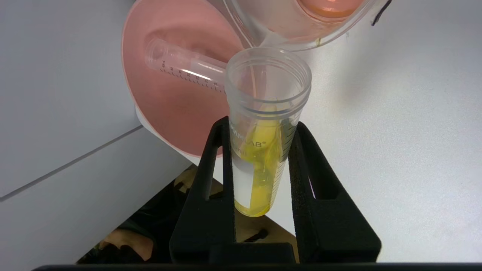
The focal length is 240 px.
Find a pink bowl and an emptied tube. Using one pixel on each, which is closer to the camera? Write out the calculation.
Pink bowl: pixel (181, 107), depth ≈ 28.0 cm
Emptied tube: pixel (171, 59), depth ≈ 23.6 cm
Depths: 23.6 < 28.0
Closer to the camera: emptied tube
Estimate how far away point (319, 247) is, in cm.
6.5
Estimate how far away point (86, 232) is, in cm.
49.0
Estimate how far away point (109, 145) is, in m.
0.38
